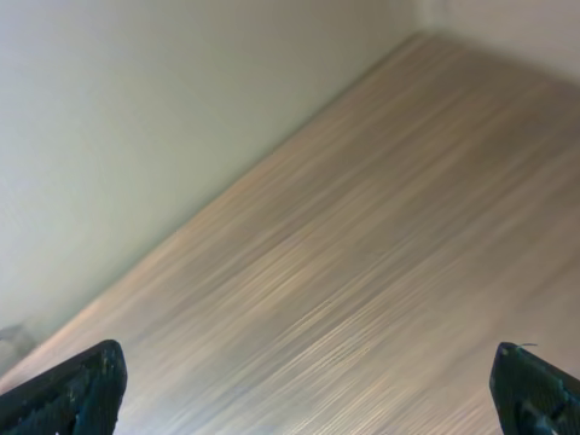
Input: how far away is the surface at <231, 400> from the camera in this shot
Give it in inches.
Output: 14.1 in
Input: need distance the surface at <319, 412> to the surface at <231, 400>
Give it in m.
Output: 0.087 m
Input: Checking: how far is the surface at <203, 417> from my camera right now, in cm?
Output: 36.1 cm
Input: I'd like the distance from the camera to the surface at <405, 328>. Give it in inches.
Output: 12.8 in
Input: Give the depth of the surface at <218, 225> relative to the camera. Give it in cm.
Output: 48.9 cm
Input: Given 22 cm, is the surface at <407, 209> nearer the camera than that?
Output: nope
